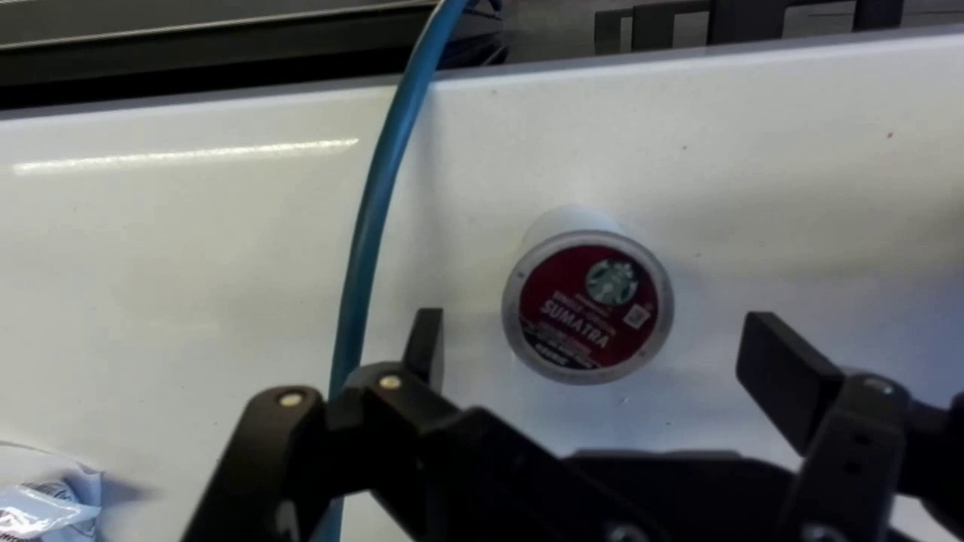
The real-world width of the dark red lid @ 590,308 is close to 4.8 cm.
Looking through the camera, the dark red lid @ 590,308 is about 15.8 cm away.
